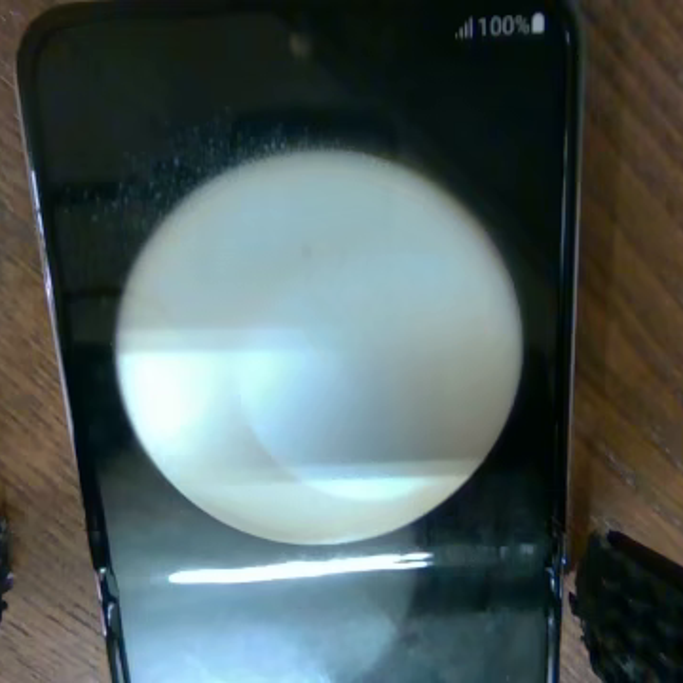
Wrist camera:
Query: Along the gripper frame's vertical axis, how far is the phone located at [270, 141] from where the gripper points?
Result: 5.9 cm up
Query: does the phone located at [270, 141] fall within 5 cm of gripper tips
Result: No
